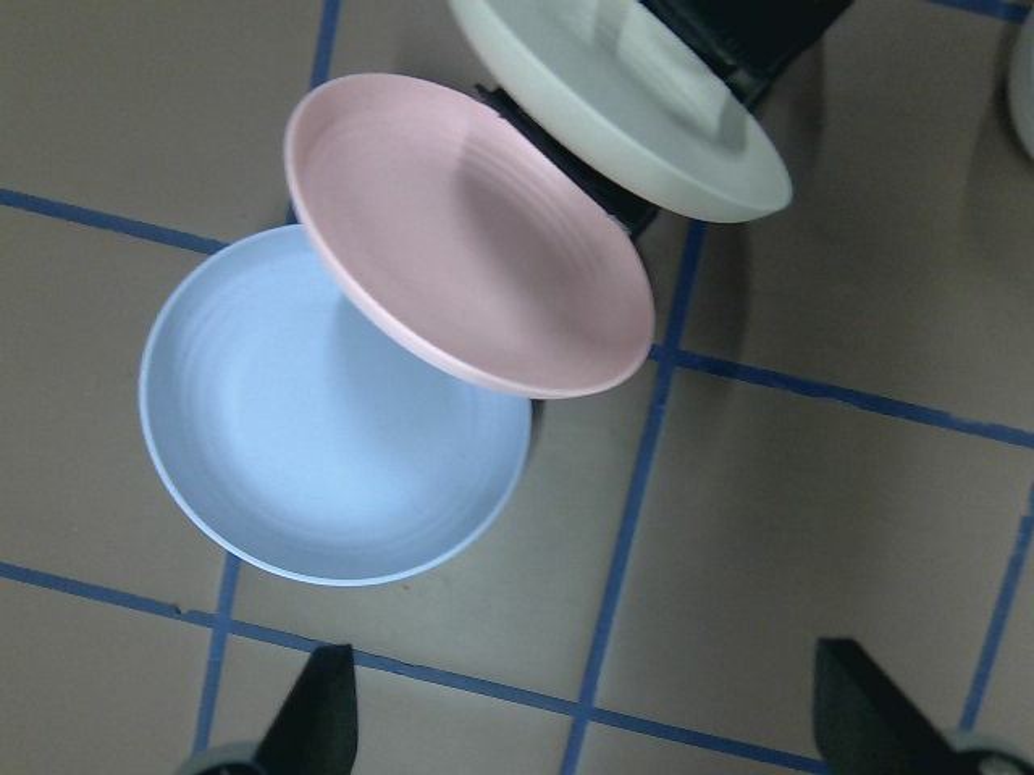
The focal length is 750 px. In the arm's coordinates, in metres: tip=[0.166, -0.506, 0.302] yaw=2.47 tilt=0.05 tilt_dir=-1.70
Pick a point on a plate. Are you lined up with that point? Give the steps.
Plate: pixel (335, 460)
Spot straight below the gripper: (557, 445)
Offset right in the picture ~ -0.129 m
Offset up in the picture ~ 0.000 m
Picture right, in the arm's axes = (cos(yaw), sin(yaw)) = (cos(2.47), sin(2.47)) = (-0.783, 0.622)
Picture up, in the arm's axes = (-sin(yaw), cos(yaw)) = (-0.622, -0.783)
Move = offset right * picture right + offset up * picture up = -0.129 * (-0.783, 0.622) + 0.000 * (-0.622, -0.783) = (0.101, -0.080) m
Target = tip + move = (0.166, -0.506) + (0.101, -0.080) = (0.267, -0.586) m
Length of the move = sqrt(0.101**2 + (-0.080)**2) = 0.129 m
Lined up (within 0.02 m)? 0.129 >= 0.02, so no
